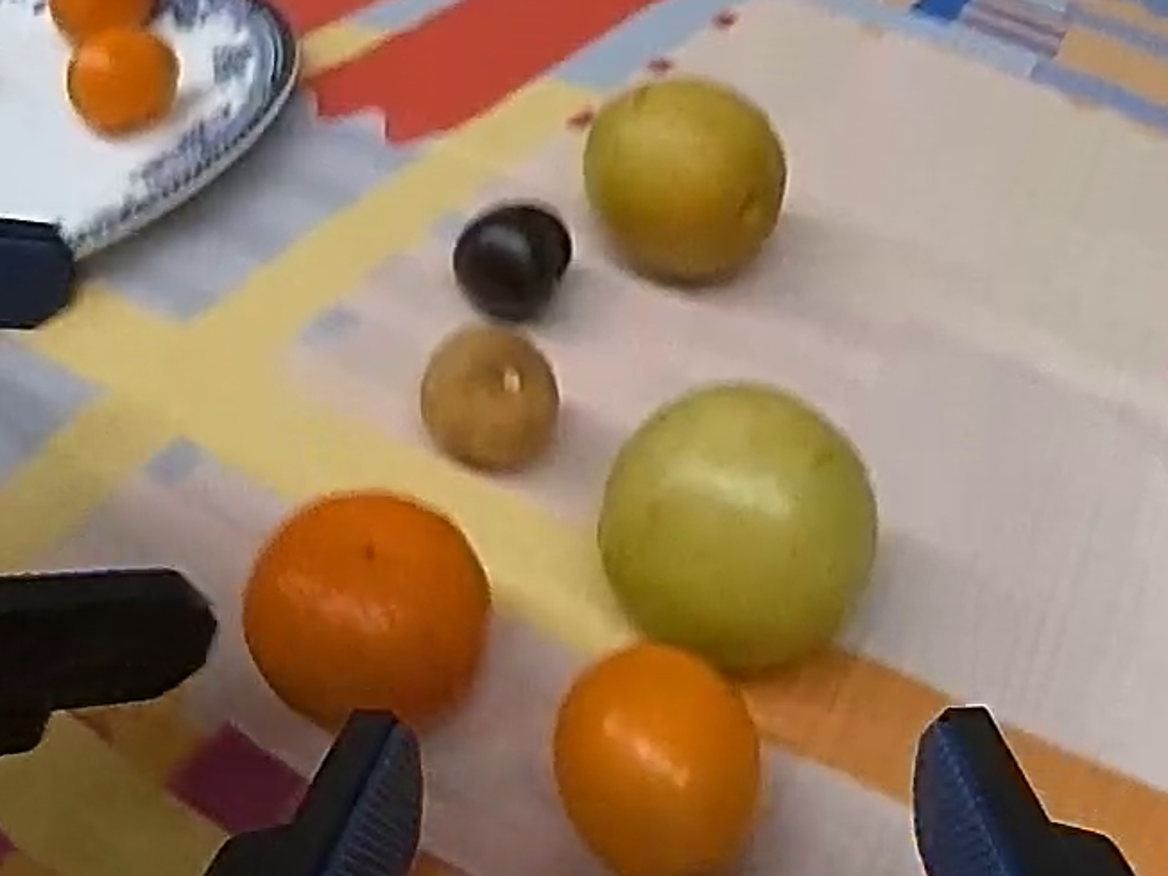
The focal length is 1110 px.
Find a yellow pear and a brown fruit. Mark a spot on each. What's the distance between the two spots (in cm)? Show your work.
Yellow pear: pixel (685, 180), depth: about 24.4 cm
Brown fruit: pixel (488, 398), depth: about 20.8 cm
Offset across the image: about 6.3 cm
Depth offset = 24.4 - 20.8 = 3.6 cm
Straight-line distance = sqrt(offset across the image^2 + depth offset^2) = sqrt(6.3^2 + 3.6^2) = 7.3 cm
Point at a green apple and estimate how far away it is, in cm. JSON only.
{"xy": [738, 523], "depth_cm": 17.1}
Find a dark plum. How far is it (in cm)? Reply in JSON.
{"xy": [509, 260], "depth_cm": 24.3}
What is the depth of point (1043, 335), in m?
0.275
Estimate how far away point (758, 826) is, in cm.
17.3
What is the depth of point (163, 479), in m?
0.210
